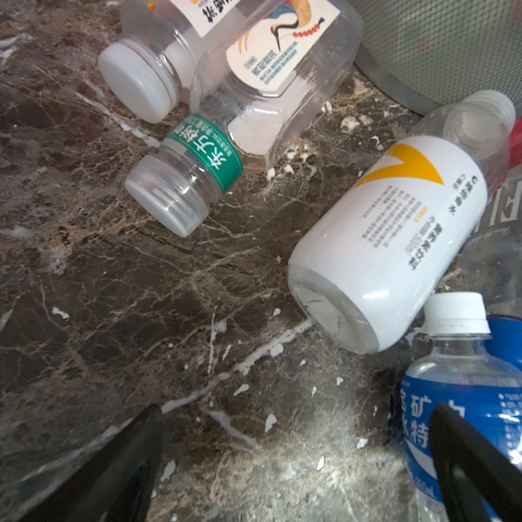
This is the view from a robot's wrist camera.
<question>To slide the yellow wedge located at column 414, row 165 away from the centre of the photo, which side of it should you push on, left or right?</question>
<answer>left</answer>
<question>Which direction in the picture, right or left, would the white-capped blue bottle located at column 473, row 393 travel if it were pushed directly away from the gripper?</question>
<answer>right</answer>
